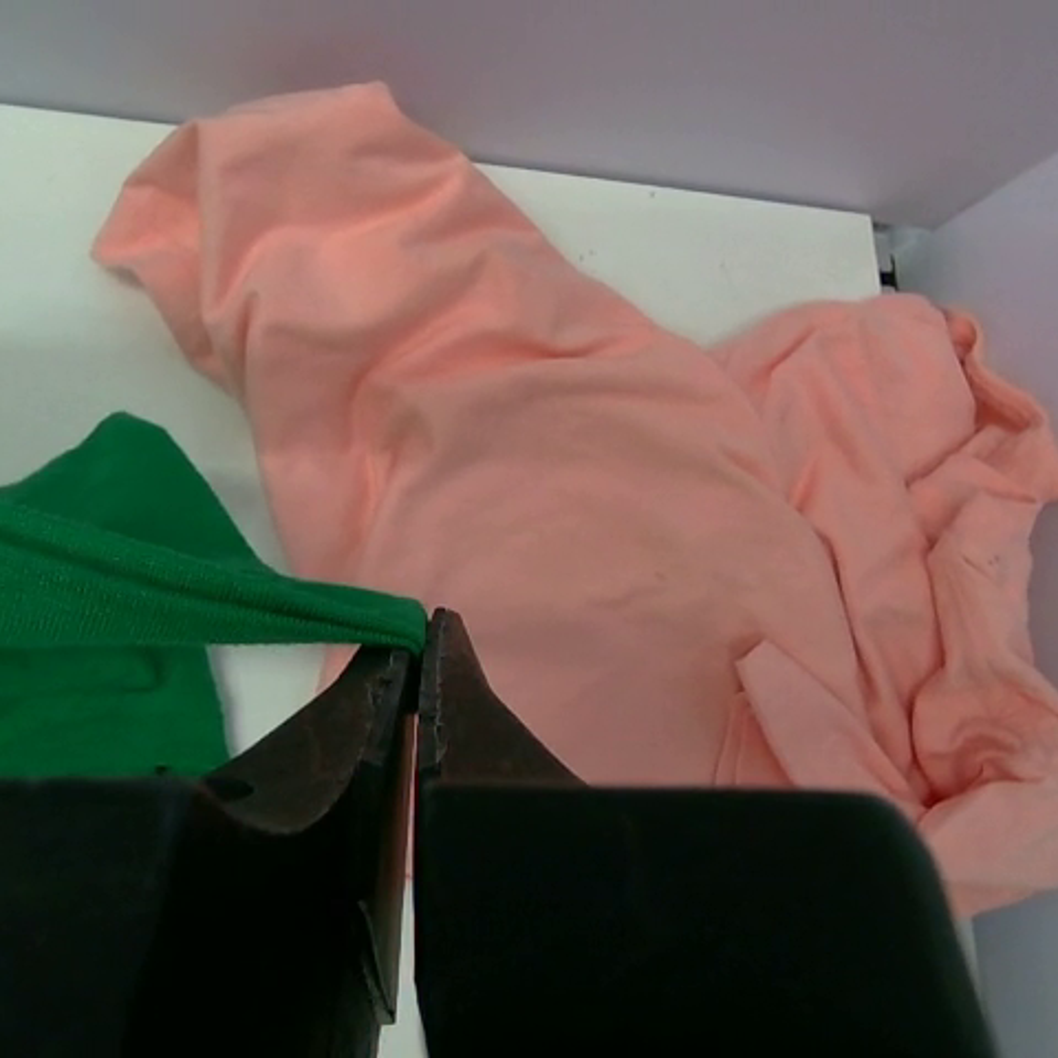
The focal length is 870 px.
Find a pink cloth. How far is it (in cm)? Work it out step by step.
Position in the image: (732, 563)
Endpoints: (160, 305), (1027, 647)
Span in pixels = sqrt((1027 - 160)^2 + (647 - 305)^2) = 932 px
Real span: about 35.5 cm
Distance = focal length * real span / span in pixels = 870 * 35.5 / 932 = 33.1 cm
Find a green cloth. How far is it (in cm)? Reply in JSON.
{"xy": [47, 666], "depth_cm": 29.3}
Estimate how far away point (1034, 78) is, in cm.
32.8
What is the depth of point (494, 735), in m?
0.091
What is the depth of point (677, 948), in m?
0.030
